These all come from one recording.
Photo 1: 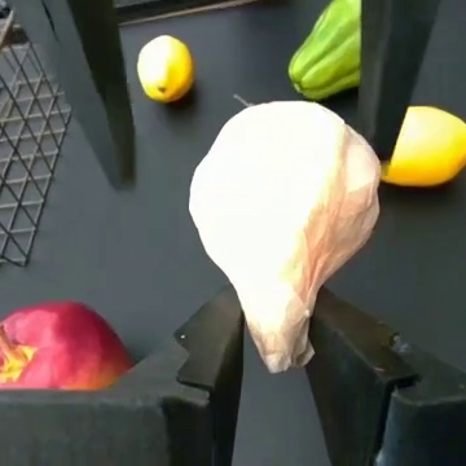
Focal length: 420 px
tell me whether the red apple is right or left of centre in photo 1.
left
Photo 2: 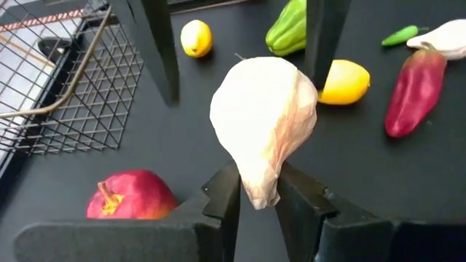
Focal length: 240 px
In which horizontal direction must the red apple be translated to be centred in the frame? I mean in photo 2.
right
